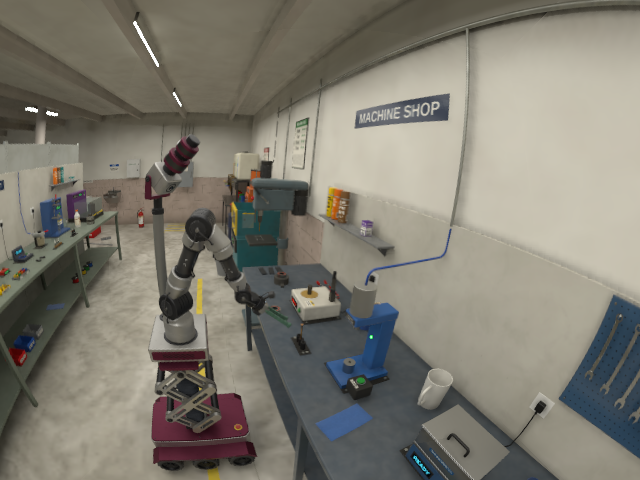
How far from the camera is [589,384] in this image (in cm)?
44.7

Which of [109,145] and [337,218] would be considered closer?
[337,218]

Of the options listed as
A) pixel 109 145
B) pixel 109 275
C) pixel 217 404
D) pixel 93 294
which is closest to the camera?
pixel 217 404

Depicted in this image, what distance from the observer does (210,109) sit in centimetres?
551.4

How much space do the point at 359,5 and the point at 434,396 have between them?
2.254 metres

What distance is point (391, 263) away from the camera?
1.490 meters

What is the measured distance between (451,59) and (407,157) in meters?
0.590

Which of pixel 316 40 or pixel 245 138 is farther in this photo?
pixel 245 138

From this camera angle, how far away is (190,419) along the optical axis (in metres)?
1.156

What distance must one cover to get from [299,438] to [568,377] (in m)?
1.079

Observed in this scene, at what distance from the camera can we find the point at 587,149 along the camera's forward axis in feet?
1.692

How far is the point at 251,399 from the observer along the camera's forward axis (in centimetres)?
179.9

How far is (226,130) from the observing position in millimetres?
6259

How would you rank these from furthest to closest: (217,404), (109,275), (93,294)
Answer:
1. (109,275)
2. (93,294)
3. (217,404)

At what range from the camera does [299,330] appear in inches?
55.78

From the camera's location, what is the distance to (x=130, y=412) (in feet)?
4.455

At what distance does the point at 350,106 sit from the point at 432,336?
66.88 inches

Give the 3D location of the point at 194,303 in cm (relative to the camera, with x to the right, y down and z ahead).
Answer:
(-154.8, 78.3, 301.9)

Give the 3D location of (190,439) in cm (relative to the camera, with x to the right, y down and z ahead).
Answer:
(-73.7, 113.6, 111.4)

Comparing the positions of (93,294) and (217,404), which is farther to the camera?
(93,294)

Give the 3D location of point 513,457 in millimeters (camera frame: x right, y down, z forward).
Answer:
(731, 822, 588)

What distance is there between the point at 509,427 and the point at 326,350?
3.093ft

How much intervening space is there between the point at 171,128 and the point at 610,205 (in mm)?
7470
